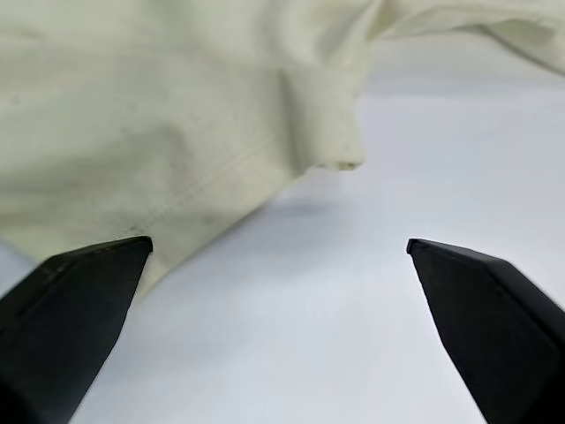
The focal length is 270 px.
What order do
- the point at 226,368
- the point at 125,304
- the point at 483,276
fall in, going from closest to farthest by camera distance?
the point at 483,276 < the point at 125,304 < the point at 226,368

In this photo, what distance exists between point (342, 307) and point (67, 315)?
0.338ft

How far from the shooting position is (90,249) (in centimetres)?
7.4

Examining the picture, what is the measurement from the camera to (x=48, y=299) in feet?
0.18

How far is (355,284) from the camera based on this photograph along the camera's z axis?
0.422ft

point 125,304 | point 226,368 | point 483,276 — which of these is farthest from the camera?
point 226,368

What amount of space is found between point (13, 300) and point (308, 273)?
0.327ft

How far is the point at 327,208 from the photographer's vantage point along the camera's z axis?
0.13 metres

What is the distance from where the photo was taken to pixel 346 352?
0.405 feet

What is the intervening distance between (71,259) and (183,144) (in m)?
0.06

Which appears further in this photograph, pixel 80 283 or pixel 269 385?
pixel 269 385

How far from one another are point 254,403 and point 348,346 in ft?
0.16

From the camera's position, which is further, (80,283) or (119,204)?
(119,204)

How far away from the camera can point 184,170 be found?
0.11 meters

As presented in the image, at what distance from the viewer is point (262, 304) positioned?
12.2cm

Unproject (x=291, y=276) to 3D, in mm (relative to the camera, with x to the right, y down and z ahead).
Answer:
(5, 23, 125)

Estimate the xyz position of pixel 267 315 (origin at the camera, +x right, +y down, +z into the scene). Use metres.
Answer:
(-0.006, 0.040, 0.122)

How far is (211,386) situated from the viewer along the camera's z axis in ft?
0.37

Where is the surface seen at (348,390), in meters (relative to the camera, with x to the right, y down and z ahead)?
(0.029, 0.073, 0.119)

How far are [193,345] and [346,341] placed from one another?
0.07 m

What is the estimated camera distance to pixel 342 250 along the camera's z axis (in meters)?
0.13

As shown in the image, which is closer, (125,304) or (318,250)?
(125,304)
